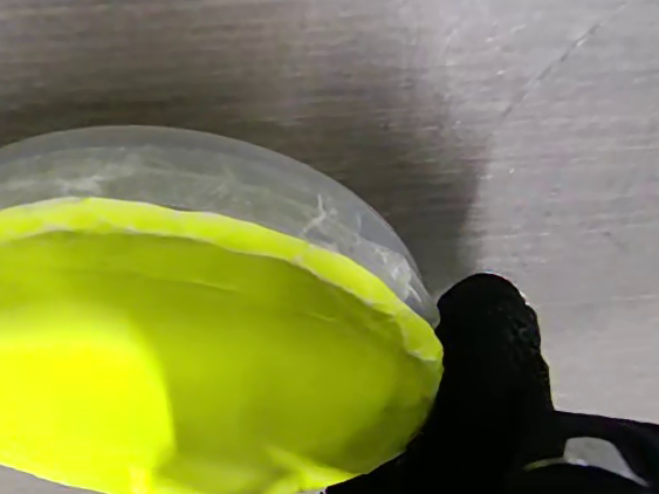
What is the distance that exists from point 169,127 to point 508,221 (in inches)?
2.33

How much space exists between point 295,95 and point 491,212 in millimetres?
41

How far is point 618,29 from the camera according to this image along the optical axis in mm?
82

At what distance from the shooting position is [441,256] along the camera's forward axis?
113 millimetres

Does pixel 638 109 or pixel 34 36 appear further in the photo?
pixel 638 109

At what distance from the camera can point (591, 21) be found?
8.1 cm

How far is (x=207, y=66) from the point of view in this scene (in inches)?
2.97

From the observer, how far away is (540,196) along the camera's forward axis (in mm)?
105

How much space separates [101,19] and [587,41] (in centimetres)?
5.7

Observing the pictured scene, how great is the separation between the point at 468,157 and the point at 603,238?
0.037 meters

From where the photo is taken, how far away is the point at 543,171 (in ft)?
0.329

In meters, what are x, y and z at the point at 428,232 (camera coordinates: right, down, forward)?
(0.016, -0.002, 0.107)

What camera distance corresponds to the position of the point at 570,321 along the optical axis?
0.139 metres

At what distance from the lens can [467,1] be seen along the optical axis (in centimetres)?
7.5

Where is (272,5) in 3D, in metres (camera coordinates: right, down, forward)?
(-0.006, -0.026, 0.071)

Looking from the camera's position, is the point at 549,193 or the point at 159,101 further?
the point at 549,193

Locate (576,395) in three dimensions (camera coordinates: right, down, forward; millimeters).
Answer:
(64, 39, 173)

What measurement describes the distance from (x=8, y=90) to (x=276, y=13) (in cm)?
3.2

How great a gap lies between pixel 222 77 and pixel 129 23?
1.2cm

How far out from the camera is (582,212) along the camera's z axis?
0.361ft
